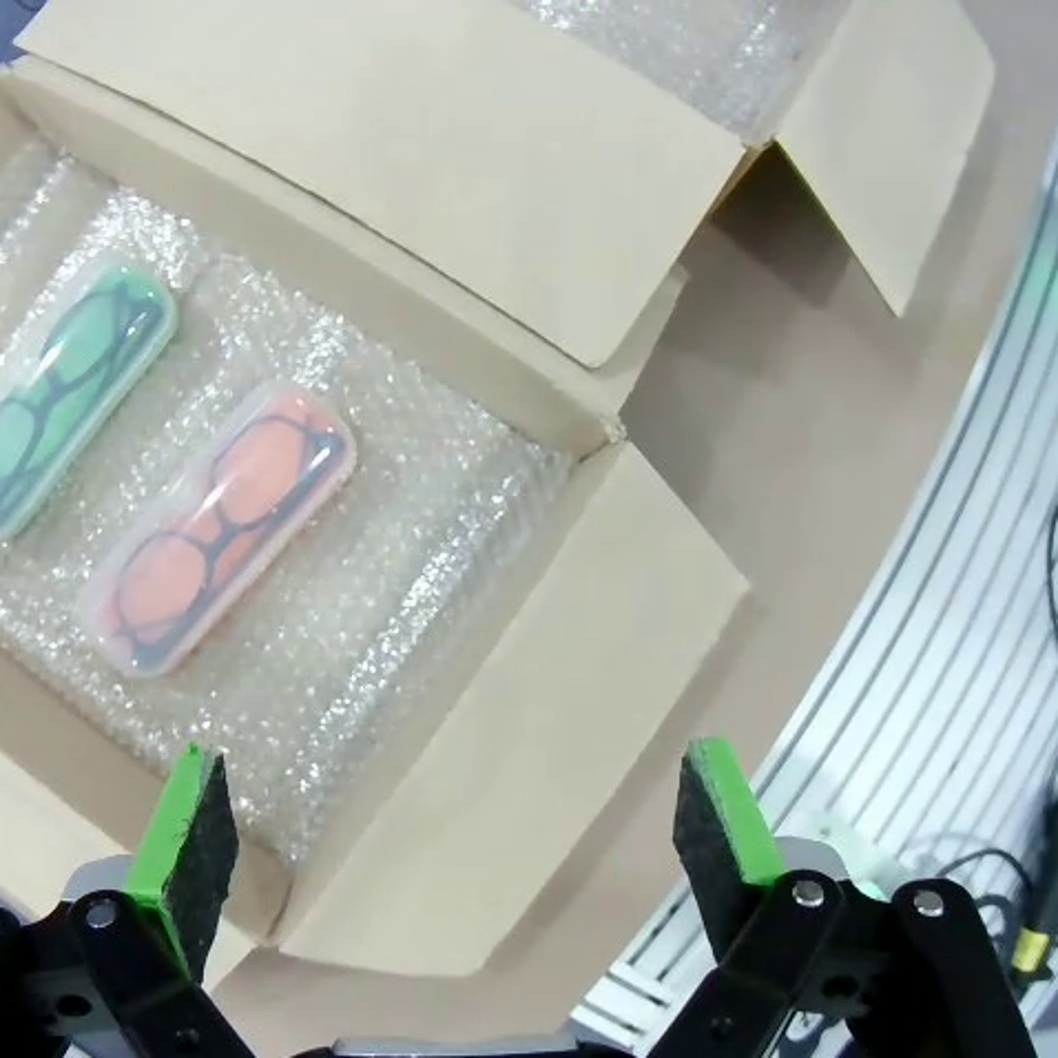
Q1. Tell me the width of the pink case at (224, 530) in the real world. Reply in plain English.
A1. I'd estimate 5.7 cm.

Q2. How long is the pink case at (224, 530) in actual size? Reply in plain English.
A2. Somewhere around 17.5 cm.

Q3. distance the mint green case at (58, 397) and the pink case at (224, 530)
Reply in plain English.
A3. Just about 11.2 cm.

